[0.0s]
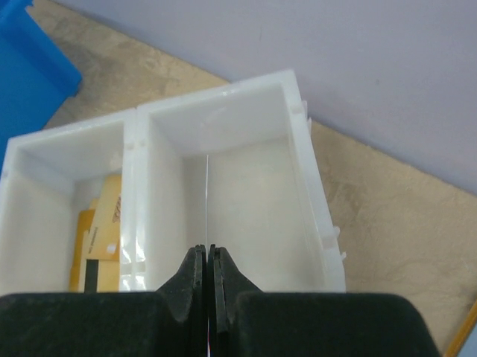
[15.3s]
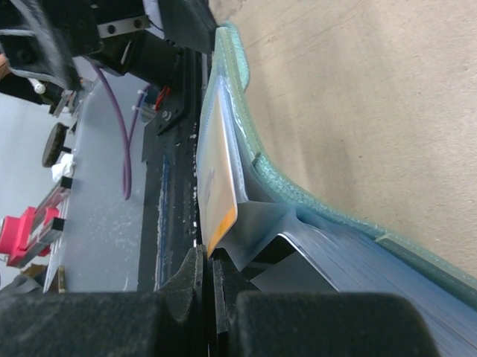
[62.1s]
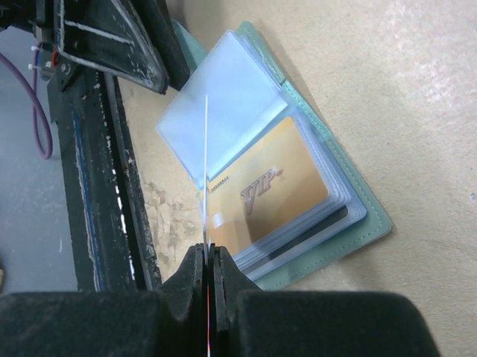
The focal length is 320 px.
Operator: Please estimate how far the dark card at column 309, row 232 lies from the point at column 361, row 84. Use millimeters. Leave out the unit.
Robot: 83
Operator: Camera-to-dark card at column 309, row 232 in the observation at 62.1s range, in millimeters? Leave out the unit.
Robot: 172
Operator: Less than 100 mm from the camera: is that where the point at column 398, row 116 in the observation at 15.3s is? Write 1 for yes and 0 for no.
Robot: 0
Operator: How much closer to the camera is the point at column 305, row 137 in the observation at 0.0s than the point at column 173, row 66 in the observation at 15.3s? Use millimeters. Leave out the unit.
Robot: 234
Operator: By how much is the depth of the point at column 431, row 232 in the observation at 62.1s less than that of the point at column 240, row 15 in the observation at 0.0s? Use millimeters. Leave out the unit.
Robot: 109
